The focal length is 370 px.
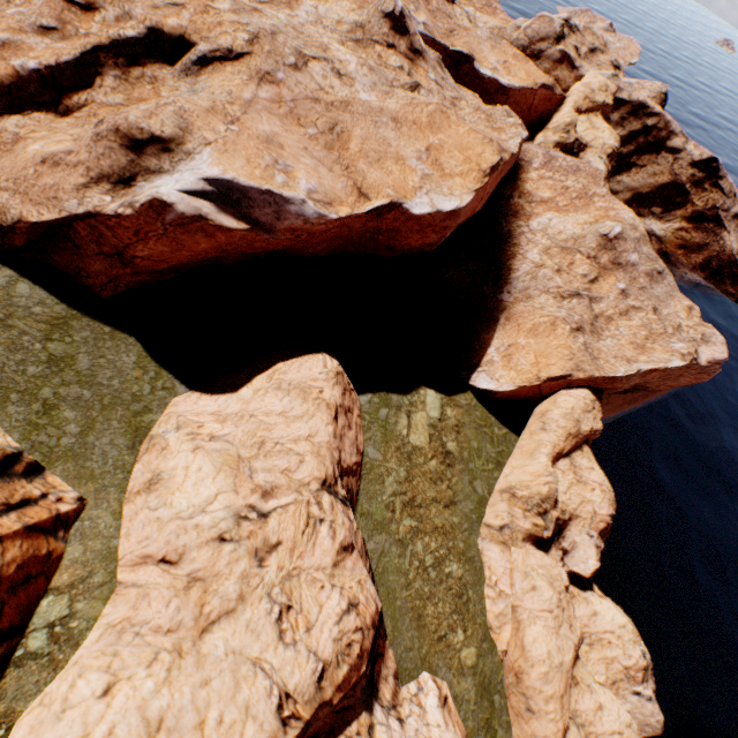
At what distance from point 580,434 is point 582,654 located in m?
12.9

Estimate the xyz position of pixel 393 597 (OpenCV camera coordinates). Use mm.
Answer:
(1157, 10681, 17219)

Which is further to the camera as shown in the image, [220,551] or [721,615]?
[721,615]

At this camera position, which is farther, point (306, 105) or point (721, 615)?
point (721, 615)

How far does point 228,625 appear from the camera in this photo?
11.7 meters

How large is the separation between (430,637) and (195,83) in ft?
100

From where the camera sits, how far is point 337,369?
19641mm

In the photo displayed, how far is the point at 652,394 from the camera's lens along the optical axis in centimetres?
3659

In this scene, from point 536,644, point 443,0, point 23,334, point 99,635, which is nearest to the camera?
point 99,635

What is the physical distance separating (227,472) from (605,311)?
32.0m

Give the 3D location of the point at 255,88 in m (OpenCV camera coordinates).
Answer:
(-6.06, -14.99, 19.70)

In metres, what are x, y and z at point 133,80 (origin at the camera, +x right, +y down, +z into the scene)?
(-12.02, -14.73, 18.81)

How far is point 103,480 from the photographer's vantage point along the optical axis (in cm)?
1377

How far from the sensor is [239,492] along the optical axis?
44.3 feet

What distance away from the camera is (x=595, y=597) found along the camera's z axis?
2303 cm

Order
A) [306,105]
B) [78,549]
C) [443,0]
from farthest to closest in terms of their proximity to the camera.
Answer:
[443,0] → [306,105] → [78,549]

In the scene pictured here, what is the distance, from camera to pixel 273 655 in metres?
11.5

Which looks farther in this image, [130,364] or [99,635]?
[130,364]

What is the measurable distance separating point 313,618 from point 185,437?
26.8ft

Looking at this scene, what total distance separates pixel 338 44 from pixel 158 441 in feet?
108

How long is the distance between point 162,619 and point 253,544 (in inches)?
126

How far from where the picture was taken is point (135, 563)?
12.2m

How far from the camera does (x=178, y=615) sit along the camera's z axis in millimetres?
11391
